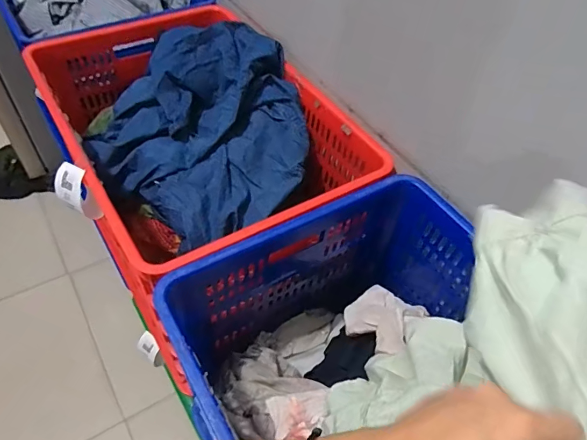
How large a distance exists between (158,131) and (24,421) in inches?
53.45

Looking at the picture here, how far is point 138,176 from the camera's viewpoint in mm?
793

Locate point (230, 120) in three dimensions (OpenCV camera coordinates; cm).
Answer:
(-11.2, -17.5, 77.1)

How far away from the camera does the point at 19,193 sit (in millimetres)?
1806

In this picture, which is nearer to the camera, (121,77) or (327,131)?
(327,131)

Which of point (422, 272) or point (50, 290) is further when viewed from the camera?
point (50, 290)

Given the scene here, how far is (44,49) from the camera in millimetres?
802

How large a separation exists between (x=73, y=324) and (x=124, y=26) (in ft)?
3.96

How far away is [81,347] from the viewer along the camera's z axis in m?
1.65

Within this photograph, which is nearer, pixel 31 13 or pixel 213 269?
pixel 213 269

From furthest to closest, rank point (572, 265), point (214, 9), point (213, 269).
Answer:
point (214, 9) > point (213, 269) > point (572, 265)

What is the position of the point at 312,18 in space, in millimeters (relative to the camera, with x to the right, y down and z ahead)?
(48, -507, 1122)

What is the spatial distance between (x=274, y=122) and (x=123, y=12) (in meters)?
0.60

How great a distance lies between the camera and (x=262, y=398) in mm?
612

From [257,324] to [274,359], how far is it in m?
0.07

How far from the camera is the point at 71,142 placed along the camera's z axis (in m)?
0.65

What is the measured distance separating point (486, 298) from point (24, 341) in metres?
1.69

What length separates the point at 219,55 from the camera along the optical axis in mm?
833

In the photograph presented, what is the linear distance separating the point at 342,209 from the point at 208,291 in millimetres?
218

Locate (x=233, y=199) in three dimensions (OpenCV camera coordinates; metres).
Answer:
(-0.104, -0.033, 0.739)

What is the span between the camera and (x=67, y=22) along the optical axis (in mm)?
1018

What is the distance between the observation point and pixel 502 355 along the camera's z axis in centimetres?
30.6

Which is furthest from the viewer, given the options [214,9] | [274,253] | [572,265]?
[214,9]
